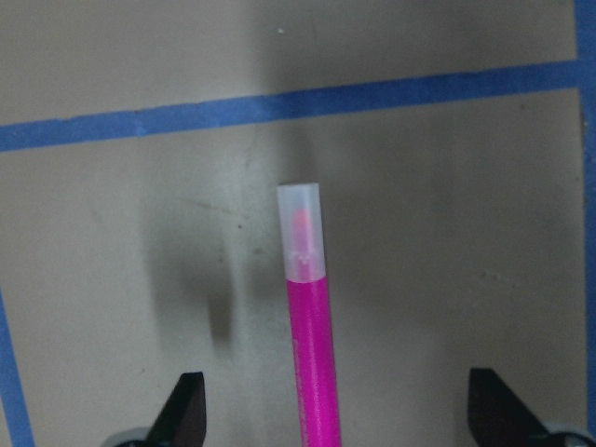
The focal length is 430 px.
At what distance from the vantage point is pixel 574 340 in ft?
0.578

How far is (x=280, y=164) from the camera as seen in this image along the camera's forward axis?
165mm

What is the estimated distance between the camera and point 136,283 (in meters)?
0.173

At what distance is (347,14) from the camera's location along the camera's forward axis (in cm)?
15.7

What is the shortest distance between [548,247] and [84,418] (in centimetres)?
20.3

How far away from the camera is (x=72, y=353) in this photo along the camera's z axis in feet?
0.581

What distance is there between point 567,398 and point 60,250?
0.216 m

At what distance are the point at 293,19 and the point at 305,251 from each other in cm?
8.6

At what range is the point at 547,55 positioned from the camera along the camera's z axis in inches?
6.26

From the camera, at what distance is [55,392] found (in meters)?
0.180

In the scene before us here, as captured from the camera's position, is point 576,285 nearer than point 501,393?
No

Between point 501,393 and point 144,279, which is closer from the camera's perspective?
point 501,393

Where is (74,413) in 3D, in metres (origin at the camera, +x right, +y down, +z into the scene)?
(-0.095, 0.079, 0.181)

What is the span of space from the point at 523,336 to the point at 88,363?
7.04 inches

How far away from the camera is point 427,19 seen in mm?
157

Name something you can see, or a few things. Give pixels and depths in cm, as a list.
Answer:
- pen [313, 345]: 17.1 cm

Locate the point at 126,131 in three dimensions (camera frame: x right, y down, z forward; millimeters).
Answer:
(-66, -35, 163)

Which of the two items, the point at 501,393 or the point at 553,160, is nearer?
the point at 501,393
